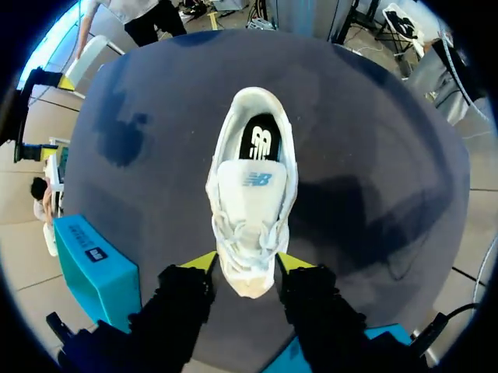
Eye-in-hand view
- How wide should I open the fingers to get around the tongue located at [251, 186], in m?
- The true width of the tongue located at [251, 186] is 0.067m.
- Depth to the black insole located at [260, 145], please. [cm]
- The black insole located at [260, 145] lies at roughly 21.0cm from the camera.
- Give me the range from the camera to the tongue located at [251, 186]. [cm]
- The distance between the lens and the tongue located at [251, 186] is 16.9cm.
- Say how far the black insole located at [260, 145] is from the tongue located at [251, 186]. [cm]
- In the real scene, the black insole located at [260, 145] and the tongue located at [251, 186] are separated by 6.9cm, point to point.
